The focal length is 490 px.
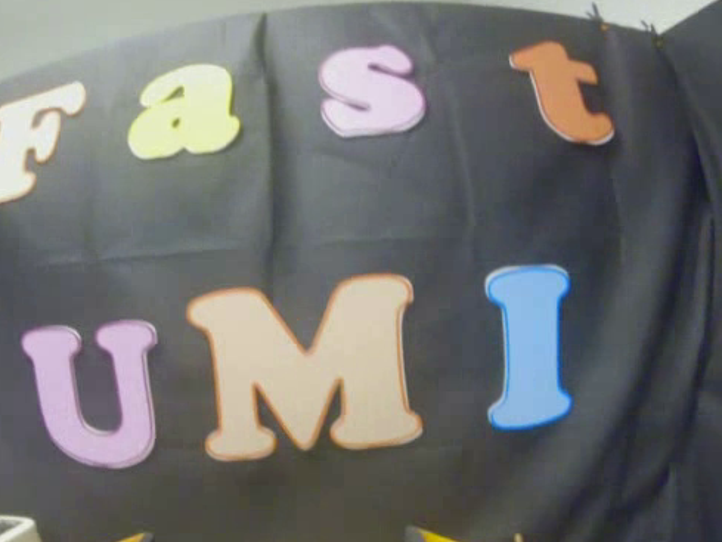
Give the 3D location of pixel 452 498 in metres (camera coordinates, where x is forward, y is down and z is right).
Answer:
(0.706, 0.422, 0.170)

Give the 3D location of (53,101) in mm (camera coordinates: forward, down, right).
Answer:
(733, -409, -566)

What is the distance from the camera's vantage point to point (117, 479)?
67.1 cm

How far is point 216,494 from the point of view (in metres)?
0.68

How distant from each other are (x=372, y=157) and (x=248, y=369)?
0.46 metres

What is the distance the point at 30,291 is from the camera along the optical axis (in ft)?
2.30

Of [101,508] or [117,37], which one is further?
[117,37]

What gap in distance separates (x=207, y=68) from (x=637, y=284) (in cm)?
90.1

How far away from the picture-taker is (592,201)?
81.1 centimetres

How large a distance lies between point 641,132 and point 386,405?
0.81 metres

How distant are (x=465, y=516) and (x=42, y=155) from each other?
41.88 inches

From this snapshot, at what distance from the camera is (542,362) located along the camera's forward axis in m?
0.76

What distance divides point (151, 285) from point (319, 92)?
1.620 ft

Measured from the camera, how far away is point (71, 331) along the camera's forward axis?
27.77 inches

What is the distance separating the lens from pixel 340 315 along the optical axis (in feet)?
2.46

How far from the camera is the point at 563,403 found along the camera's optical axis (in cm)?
74.6

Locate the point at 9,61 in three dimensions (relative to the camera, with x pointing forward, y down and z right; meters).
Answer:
(0.748, -0.583, -0.728)

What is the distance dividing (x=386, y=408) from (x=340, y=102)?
1.987 ft

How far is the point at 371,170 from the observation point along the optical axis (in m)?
0.80
